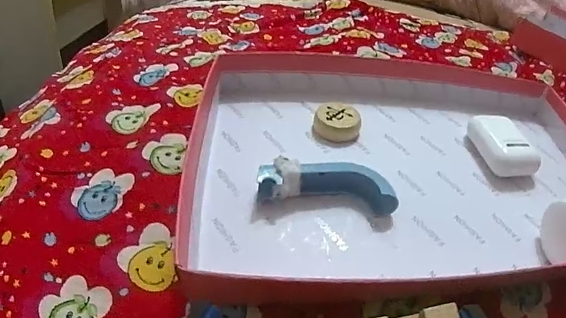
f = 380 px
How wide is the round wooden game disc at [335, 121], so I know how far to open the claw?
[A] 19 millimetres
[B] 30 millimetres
[B] 30 millimetres
